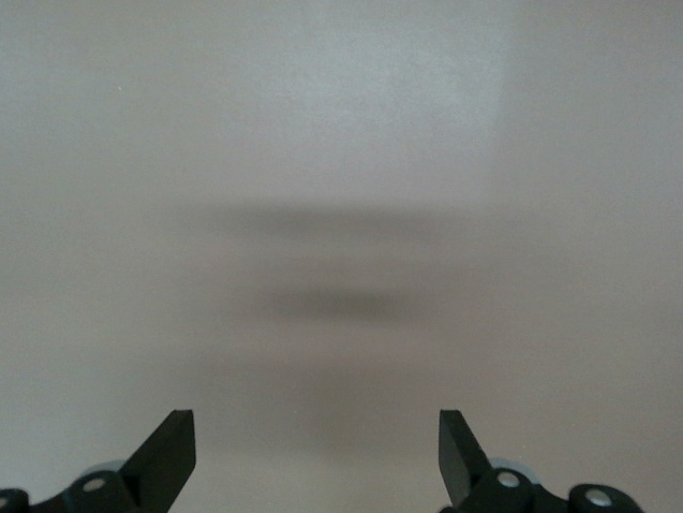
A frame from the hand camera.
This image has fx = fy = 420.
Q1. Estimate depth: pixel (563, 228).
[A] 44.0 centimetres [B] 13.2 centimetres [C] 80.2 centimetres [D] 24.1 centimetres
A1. [A]

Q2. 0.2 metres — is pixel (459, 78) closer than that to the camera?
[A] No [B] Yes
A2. [A]

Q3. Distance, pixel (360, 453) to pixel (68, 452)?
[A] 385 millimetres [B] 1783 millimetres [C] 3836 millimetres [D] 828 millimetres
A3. [A]

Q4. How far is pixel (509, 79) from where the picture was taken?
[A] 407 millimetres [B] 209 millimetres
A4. [A]

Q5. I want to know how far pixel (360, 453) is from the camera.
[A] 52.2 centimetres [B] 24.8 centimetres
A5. [A]

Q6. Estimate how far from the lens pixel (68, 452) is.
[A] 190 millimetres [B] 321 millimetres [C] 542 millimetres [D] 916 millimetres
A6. [C]

